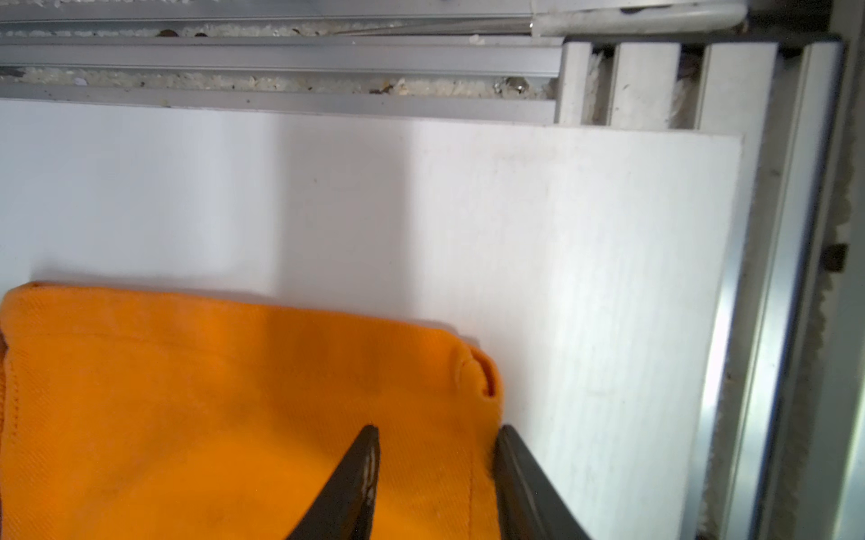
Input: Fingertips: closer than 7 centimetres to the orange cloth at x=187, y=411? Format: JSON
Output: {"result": false}
